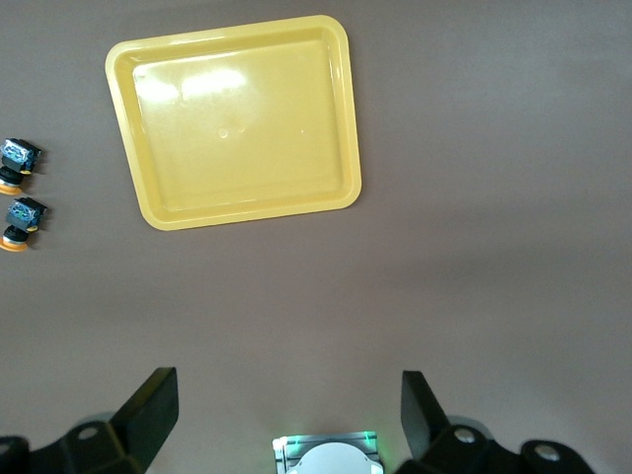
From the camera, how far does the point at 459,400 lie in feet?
2.307

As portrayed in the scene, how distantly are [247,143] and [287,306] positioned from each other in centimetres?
27.3

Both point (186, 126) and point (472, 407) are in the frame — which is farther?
point (472, 407)

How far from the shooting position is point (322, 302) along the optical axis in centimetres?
64.6

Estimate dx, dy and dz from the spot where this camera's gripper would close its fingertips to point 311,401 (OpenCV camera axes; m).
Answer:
(-0.002, 0.238, 0.533)

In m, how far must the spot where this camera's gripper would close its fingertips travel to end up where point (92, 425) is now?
0.078

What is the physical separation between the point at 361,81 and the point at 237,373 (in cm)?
52.9

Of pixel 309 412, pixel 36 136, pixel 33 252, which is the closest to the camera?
pixel 36 136

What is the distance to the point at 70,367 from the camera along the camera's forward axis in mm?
671

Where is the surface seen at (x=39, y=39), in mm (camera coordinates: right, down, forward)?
(-393, -281, 533)

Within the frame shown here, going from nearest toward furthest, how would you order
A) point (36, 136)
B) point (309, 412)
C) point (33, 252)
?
1. point (36, 136)
2. point (33, 252)
3. point (309, 412)

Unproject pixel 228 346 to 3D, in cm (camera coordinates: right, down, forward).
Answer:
(-15.7, 18.7, 66.4)

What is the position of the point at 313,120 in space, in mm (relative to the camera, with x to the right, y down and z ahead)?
(-7, -175, 569)

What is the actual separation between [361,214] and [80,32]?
0.482 meters

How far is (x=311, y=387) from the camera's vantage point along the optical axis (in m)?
0.689

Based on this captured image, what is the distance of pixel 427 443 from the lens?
0.114m

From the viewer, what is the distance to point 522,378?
69.3cm

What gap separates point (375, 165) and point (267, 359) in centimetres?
38.2

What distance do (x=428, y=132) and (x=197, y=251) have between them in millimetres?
406

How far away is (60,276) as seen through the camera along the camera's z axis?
0.625 meters

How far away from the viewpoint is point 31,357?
665mm

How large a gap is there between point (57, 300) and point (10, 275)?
0.083 metres

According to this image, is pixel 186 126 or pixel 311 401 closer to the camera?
pixel 186 126

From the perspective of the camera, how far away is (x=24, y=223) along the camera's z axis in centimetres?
57.2

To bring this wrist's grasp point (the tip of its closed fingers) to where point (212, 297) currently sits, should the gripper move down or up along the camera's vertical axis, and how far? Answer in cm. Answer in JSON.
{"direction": "down", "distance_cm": 3.9}

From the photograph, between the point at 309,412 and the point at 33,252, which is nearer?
the point at 33,252

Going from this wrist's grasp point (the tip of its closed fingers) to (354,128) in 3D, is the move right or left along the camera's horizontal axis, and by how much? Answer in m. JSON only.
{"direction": "right", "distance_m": 0.063}
